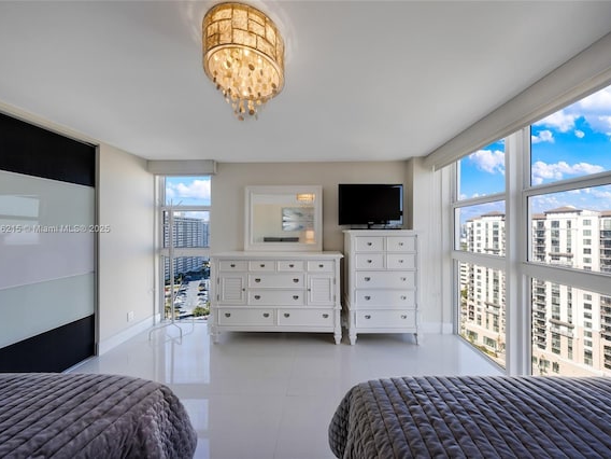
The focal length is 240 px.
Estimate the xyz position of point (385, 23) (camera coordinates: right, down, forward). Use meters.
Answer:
(0.38, -0.96, 1.12)

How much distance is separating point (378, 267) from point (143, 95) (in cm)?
264

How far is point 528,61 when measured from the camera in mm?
1334

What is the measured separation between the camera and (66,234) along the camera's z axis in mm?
2408

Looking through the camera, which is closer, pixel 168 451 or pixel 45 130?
pixel 168 451

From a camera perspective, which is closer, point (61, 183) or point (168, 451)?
point (168, 451)

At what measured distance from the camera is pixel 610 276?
134 cm

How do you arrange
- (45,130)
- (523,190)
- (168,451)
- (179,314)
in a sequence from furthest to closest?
(179,314), (45,130), (523,190), (168,451)

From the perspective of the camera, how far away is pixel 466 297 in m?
2.85

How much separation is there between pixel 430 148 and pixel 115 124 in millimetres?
3210

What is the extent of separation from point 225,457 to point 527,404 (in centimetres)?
158

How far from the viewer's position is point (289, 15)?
1.11 m

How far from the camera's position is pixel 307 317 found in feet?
9.41

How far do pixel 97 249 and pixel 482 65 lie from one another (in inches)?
146

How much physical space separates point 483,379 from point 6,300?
3208 millimetres

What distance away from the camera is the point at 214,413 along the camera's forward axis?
1806 millimetres

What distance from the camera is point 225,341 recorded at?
2997 millimetres

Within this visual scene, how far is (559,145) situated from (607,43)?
0.68 metres

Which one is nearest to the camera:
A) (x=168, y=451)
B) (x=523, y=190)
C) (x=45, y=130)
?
(x=168, y=451)

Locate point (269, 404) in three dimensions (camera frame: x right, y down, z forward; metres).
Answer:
(-0.27, 1.33, 1.87)

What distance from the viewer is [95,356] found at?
2704 millimetres

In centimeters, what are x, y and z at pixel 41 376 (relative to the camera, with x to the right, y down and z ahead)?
(-119, 67, 117)

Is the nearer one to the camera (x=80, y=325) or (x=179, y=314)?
(x=80, y=325)
